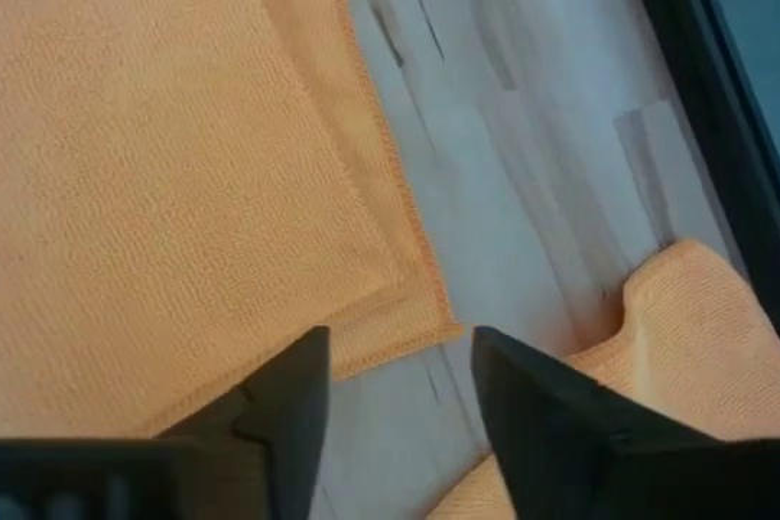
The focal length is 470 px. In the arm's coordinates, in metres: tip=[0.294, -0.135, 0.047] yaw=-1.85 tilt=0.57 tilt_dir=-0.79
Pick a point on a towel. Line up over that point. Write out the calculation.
Towel: at (694, 360)
Where the gripper would land: (335, 337)
Offset right in the picture ≈ 0.166 m
Offset up in the picture ≈ -0.012 m
Picture right, in the arm's axes = (cos(yaw), sin(yaw)) = (cos(-1.85), sin(-1.85)) = (-0.276, -0.961)
Picture up, in the arm's axes = (-sin(yaw), cos(yaw)) = (0.961, -0.276)
Move = offset right * picture right + offset up * picture up = 0.166 * (-0.276, -0.961) + (-0.012) * (0.961, -0.276) = (-0.057, -0.156) m
New position = tip + move = (0.294, -0.135) + (-0.057, -0.156) = (0.237, -0.291) m
Length of the move = sqrt((-0.057)^2 + (-0.156)^2) = 0.166 m
Already lined up (within 0.02 m)? 0.166 >= 0.02, so no
